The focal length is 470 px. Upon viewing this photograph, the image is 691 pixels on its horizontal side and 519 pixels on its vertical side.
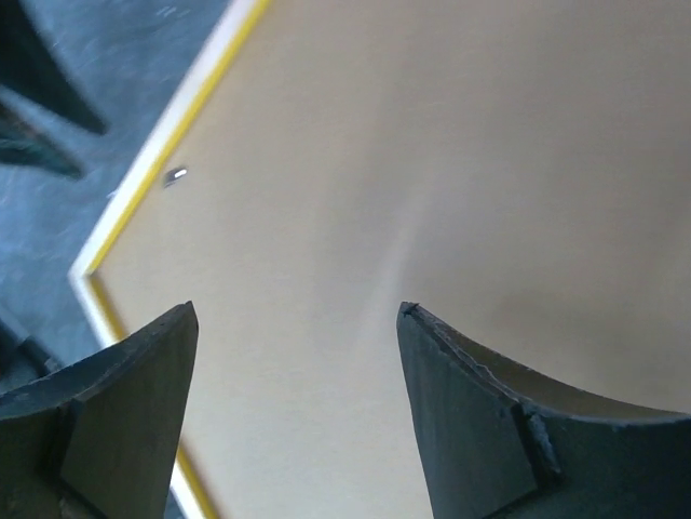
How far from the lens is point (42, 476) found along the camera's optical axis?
0.189ft

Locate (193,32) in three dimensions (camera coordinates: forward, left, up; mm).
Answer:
(280, 94, 140)

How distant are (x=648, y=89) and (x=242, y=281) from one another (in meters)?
0.20

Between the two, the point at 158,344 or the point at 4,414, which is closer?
the point at 4,414

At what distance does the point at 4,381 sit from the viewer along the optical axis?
16.26 inches

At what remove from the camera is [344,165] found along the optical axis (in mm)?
231

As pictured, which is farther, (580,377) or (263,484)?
(263,484)

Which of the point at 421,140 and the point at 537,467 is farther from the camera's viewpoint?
the point at 421,140

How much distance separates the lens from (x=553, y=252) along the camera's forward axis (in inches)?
7.39

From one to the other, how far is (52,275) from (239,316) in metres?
0.22

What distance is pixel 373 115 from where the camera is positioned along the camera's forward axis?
22.2 cm

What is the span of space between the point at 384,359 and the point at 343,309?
0.03 m

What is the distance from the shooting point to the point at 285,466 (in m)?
0.25

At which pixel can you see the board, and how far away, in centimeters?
(495, 162), 19.7 centimeters

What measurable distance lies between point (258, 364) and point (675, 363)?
0.616 ft

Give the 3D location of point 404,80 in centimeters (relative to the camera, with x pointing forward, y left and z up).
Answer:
(21.4, -2.6, 8.1)

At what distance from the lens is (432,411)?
0.11 metres

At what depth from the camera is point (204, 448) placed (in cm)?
28.6
